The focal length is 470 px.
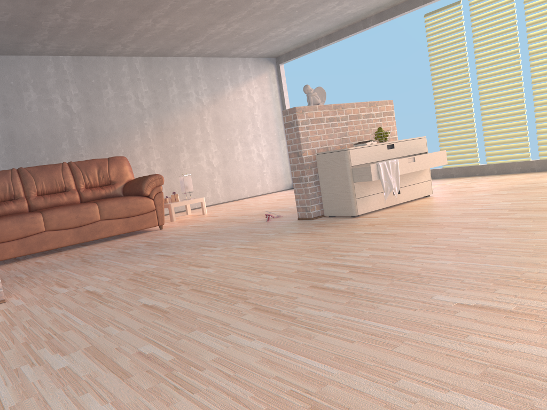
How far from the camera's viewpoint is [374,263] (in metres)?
2.47

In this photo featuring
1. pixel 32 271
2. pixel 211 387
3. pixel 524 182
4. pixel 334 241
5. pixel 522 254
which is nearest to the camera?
pixel 211 387

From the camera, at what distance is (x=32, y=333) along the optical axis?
7.05 feet

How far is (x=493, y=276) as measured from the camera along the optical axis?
1951mm

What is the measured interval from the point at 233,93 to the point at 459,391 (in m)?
7.61

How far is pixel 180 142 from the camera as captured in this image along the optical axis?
7638mm

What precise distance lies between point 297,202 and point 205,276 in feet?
6.36

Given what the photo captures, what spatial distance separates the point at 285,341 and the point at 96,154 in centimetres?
595

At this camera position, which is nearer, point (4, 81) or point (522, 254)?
point (522, 254)

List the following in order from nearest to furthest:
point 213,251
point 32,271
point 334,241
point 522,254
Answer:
1. point 522,254
2. point 334,241
3. point 213,251
4. point 32,271

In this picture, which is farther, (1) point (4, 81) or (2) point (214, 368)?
(1) point (4, 81)

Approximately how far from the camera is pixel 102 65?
22.7ft

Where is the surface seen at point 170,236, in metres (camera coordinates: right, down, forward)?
(-1.05, 0.32, 4.81)

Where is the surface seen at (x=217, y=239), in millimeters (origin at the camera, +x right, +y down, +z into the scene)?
(-493, 301, 4140)

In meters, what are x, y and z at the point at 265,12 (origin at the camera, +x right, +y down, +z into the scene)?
(-0.10, -2.45, 6.01)

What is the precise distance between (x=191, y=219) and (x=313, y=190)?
2.35 meters

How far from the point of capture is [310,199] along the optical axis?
14.5ft

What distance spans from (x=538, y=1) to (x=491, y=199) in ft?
9.04

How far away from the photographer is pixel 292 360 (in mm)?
1446

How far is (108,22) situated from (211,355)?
5.02m

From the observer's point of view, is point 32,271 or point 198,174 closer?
point 32,271

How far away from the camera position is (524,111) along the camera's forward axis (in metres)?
5.56

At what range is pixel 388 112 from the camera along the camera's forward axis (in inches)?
202
